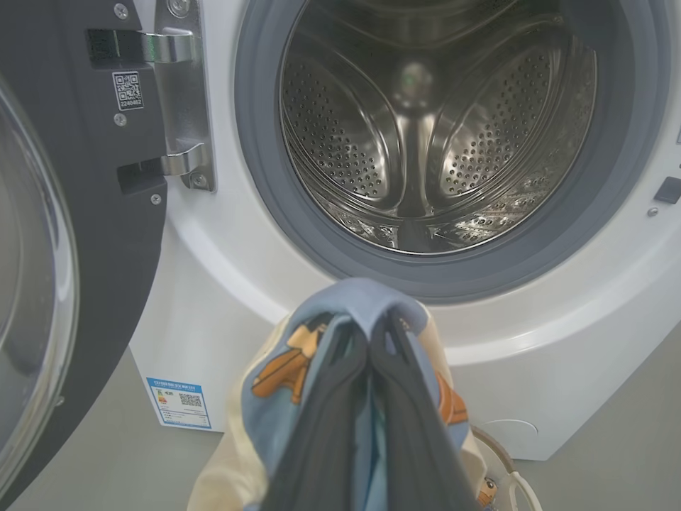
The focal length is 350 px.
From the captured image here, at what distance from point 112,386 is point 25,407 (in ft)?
1.291

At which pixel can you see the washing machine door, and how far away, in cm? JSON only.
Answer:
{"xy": [103, 248], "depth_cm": 22.2}

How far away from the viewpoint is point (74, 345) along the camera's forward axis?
228 millimetres

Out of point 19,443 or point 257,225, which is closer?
point 19,443

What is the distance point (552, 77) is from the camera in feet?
1.565

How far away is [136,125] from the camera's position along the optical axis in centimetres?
21.8

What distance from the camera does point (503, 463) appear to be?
1.275 feet

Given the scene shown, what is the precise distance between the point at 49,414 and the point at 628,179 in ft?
1.444

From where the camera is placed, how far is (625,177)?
253 mm

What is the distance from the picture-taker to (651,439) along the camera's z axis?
0.551 metres

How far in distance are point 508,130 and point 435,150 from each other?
122 mm

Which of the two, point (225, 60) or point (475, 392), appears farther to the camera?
point (475, 392)

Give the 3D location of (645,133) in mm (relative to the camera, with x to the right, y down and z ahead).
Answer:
(228, -91, 233)

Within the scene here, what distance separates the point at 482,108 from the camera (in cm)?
52.6

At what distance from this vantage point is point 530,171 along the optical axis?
0.545 metres

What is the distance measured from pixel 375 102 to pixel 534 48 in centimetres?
24.2

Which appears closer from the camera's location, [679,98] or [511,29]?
[679,98]

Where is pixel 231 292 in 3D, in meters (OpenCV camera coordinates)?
(-0.100, 0.034, 0.339)
